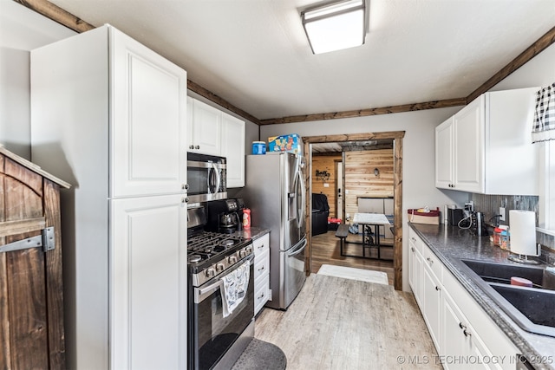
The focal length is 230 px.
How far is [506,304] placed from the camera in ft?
3.54

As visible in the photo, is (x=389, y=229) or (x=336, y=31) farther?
(x=389, y=229)

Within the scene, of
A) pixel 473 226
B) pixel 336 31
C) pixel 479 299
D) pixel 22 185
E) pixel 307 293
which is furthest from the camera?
pixel 307 293

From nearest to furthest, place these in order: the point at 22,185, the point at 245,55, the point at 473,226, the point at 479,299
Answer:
the point at 22,185 → the point at 479,299 → the point at 245,55 → the point at 473,226

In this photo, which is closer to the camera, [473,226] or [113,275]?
[113,275]

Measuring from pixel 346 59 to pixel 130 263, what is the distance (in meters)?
2.11

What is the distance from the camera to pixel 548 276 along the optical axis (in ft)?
4.81

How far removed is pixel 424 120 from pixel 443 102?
287 mm

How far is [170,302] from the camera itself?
138 cm

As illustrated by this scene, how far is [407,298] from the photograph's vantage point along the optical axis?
3.00 m

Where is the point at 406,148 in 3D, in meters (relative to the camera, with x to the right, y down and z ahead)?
(1.77, -0.50, 3.22)

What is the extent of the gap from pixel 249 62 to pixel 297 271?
2.51 meters

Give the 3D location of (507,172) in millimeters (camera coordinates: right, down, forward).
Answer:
(1790, -101, 1820)

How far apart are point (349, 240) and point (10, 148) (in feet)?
18.7

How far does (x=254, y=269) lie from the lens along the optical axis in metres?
2.39

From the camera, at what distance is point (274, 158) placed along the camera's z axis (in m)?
2.76

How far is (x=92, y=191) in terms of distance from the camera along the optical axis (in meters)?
1.09

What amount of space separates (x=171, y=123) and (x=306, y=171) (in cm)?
260

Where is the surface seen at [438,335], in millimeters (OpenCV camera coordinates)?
(1272, 1193, 1851)

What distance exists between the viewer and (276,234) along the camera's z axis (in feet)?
9.05

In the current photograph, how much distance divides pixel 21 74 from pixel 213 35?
1.09m

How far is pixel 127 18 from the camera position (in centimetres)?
148
